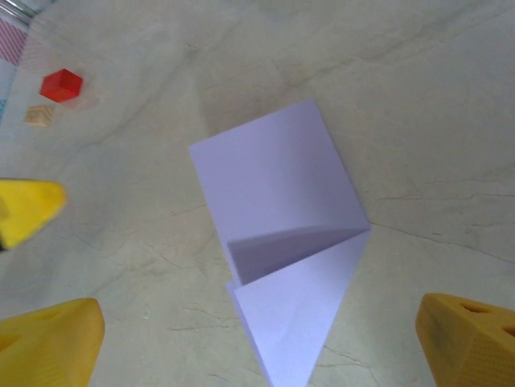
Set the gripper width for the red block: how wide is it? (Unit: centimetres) 5.8
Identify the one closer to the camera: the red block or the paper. paper
